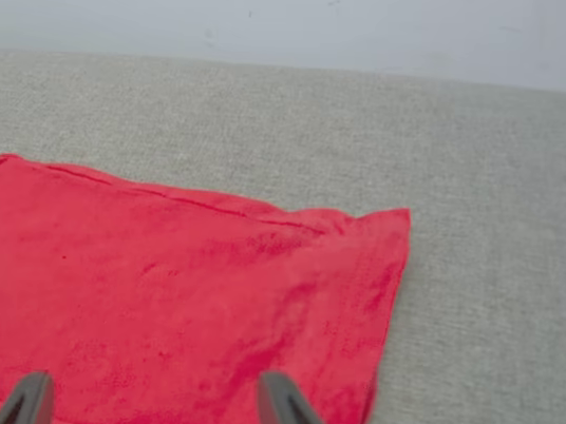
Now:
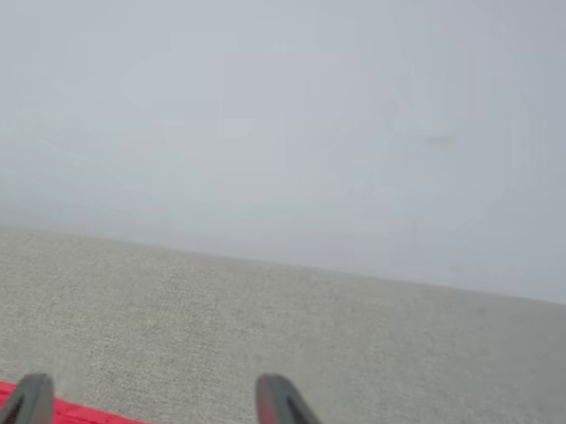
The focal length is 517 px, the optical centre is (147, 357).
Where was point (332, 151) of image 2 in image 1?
out of view
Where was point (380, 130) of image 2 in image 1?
out of view
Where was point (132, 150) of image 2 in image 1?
out of view
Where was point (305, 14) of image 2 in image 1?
out of view
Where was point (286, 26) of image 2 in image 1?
out of view
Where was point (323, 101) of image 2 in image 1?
out of view
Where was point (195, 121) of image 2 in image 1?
out of view
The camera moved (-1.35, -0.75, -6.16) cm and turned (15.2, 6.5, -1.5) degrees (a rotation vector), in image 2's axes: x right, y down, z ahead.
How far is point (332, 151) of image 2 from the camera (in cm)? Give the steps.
In image 1: out of view, so can't triangulate
Depth by eye ~ 51.1 cm
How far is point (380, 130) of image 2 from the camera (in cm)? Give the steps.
In image 1: out of view, so can't triangulate
Depth by eye ~ 48.8 cm
